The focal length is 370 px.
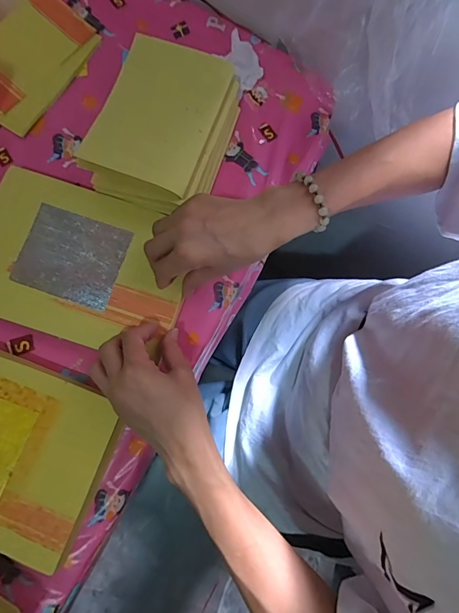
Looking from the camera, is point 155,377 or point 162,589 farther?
point 162,589

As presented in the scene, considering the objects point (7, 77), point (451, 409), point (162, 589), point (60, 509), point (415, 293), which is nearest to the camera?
point (451, 409)

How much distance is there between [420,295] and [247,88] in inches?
12.97

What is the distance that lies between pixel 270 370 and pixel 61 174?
14.94 inches

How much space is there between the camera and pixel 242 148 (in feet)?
1.481

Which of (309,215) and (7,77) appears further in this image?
(7,77)

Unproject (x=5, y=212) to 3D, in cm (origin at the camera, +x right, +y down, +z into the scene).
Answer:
(-23.9, -10.1, 39.5)

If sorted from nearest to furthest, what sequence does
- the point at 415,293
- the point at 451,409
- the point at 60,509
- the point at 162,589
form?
the point at 451,409
the point at 415,293
the point at 60,509
the point at 162,589

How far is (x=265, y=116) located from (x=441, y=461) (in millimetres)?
412

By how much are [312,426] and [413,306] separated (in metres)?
0.204

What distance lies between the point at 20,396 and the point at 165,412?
0.539ft

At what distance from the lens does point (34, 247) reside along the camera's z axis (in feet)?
1.298

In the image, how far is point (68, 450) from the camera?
0.358m

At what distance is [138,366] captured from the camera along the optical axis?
31.7 centimetres

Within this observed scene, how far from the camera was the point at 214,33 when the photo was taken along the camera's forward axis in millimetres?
465

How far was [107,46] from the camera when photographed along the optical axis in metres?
0.457

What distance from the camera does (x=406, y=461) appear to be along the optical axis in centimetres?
23.1

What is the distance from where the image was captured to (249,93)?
1.501ft

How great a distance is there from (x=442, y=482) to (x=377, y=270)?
743 mm

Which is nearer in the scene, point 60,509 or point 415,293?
point 415,293

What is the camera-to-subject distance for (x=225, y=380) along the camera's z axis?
0.635 meters

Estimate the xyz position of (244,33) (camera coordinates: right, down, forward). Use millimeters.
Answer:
(20, -348, 469)

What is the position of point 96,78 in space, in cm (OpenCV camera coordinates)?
(-16.3, -27.8, 45.1)
